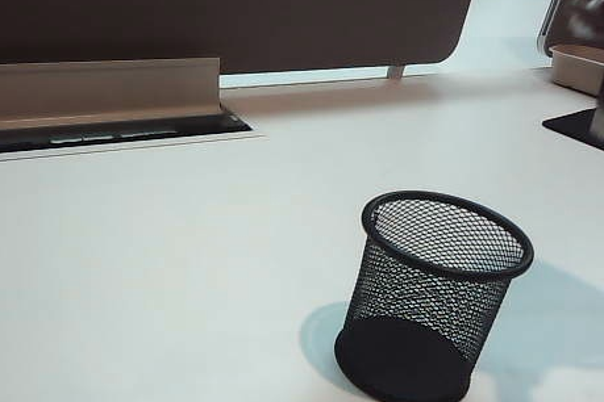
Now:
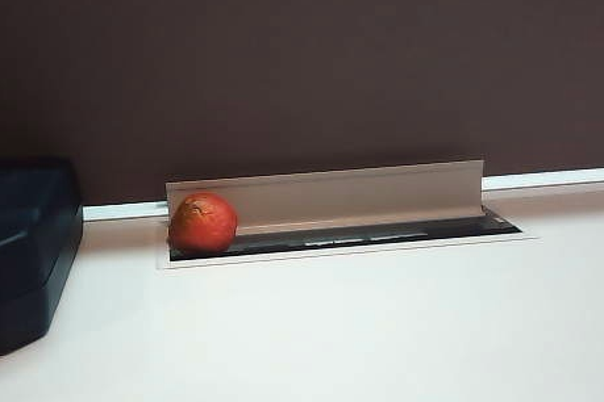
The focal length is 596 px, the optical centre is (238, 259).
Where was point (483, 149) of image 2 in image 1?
[220, 46]
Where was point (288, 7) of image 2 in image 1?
out of view
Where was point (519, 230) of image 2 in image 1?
[251, 129]
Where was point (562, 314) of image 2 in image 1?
[277, 206]
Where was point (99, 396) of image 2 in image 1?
out of view
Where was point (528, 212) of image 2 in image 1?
[259, 110]
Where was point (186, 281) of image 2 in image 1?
out of view
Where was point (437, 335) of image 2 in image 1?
[169, 232]
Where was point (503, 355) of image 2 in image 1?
[225, 246]
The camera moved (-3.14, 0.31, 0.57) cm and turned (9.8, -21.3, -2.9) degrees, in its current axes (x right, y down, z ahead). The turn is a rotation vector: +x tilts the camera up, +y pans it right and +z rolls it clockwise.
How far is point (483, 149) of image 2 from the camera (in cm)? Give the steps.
In image 1: (220, 46)
Lens distortion: small
With the camera's turn undone = (220, 46) rotated by (-9.8, 21.3, 2.9) degrees = (455, 152)
Disparity in x = 455 - 483 = -28 px
Pixels from centre = 455 - 238 = 217 px
Depth = (focal length × move right - pixels from centre × move ahead) / disparity = (596 × (-3.14) - 217 × 0.57) / (-28) = (-1871.44 - 123.69) / (-28) = -1995.13 / (-28) = 71.3 cm
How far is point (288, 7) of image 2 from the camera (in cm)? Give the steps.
In image 1: out of view, so can't triangulate
Depth by eye ≈ 62.7 cm
